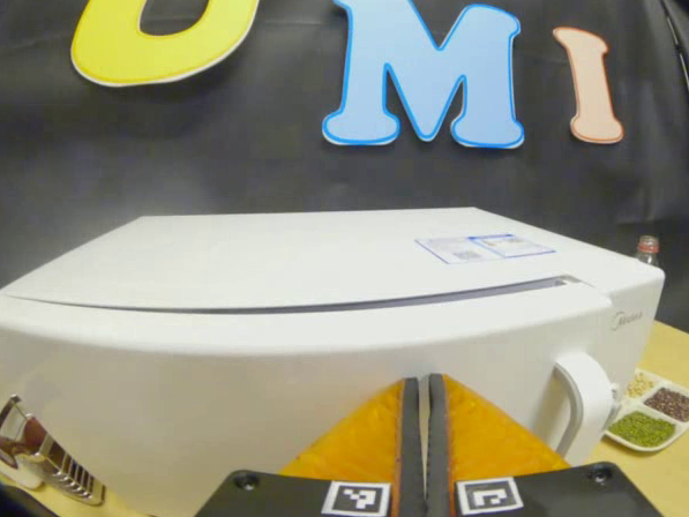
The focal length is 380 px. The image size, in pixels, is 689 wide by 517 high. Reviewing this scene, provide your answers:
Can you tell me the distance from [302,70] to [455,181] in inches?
12.43

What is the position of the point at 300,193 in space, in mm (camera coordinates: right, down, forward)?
(-65, -105, 523)

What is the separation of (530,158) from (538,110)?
11.4cm

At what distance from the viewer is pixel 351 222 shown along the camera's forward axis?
35.6cm

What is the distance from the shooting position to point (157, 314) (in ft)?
0.51

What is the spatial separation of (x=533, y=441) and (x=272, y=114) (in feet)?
1.67

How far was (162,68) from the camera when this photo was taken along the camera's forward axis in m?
0.40

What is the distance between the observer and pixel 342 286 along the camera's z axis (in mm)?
191

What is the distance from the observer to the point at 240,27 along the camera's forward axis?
0.41 m

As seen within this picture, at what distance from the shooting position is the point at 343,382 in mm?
145

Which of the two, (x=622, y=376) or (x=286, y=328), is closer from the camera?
(x=286, y=328)

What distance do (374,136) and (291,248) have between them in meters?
0.34

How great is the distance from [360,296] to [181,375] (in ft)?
0.31

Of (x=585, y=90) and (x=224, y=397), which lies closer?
(x=224, y=397)

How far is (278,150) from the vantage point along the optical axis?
1.627ft

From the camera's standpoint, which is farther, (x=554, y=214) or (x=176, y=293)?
(x=554, y=214)

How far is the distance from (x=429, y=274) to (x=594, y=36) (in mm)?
862

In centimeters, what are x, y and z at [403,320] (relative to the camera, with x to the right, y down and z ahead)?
(2.4, 3.0, 15.2)

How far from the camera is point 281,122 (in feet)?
1.59

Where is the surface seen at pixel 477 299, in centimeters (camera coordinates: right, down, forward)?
(6.3, 2.4, 16.8)

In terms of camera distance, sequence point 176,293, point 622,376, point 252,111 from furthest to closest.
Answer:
point 252,111 → point 622,376 → point 176,293

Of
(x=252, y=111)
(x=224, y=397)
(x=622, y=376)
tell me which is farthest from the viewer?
(x=252, y=111)

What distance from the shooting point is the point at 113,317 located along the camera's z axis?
147mm
